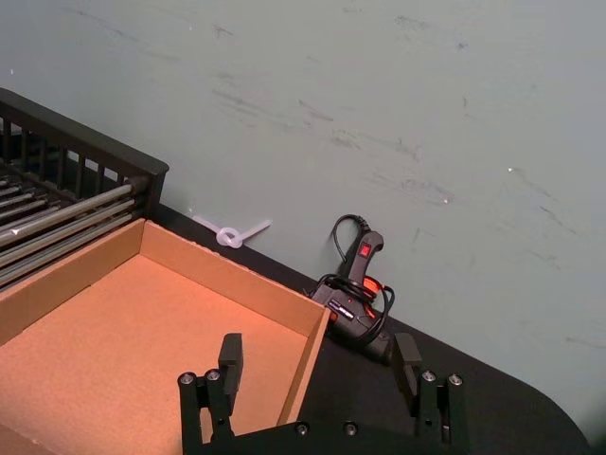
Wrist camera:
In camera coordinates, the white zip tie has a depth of 443 mm.
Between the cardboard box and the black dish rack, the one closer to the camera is the cardboard box.
